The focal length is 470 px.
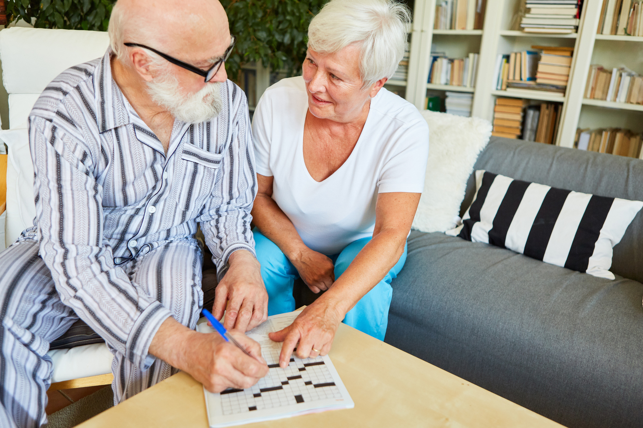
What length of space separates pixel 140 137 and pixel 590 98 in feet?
8.14

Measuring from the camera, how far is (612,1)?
94.0 inches

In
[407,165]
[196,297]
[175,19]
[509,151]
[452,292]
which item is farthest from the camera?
[509,151]

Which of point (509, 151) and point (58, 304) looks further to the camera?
point (509, 151)

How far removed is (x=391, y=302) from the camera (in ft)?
4.94

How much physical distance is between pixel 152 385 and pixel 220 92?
64cm

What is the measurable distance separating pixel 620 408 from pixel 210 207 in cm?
113

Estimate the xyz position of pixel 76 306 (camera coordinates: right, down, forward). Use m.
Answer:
(-0.45, 0.17, 0.86)

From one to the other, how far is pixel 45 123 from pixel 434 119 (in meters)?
1.45

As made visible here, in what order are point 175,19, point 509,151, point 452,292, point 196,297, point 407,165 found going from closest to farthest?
1. point 175,19
2. point 196,297
3. point 407,165
4. point 452,292
5. point 509,151

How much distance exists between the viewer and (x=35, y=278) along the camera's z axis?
37.4 inches

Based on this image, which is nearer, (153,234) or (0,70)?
(153,234)

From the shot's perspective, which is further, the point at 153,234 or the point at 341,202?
the point at 341,202

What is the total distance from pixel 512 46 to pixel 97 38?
2.38 meters

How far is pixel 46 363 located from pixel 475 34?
2833mm

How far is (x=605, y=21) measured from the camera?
2426 mm

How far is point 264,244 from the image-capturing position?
139 centimetres

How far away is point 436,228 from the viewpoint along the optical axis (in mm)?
1831

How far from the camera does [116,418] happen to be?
67 centimetres

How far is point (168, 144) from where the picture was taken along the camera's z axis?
1.05 meters

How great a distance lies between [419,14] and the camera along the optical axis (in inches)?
117

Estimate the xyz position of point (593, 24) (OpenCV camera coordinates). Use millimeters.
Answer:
(1399, -974, 2412)

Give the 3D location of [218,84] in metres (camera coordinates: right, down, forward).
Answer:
(-0.22, -0.28, 1.00)
